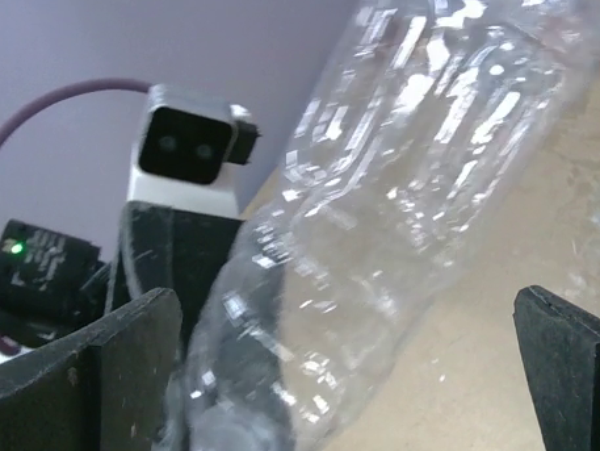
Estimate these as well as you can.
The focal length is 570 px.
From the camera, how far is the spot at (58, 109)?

around 80.1 cm

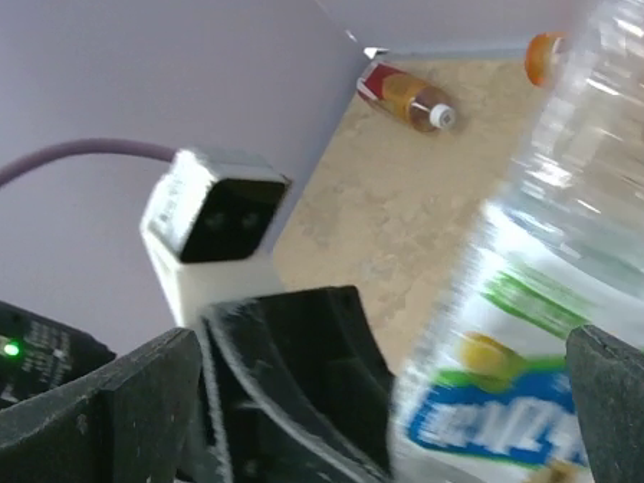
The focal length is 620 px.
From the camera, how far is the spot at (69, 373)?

around 26.5 cm

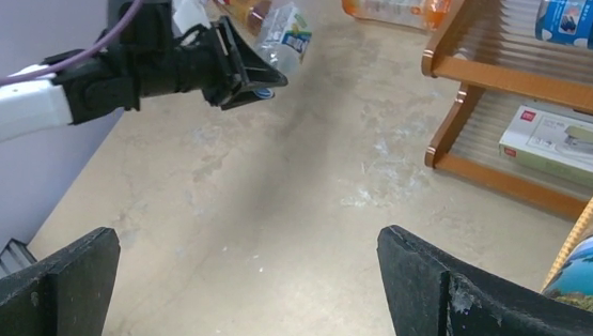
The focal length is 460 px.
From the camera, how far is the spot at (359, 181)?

around 63.7 cm

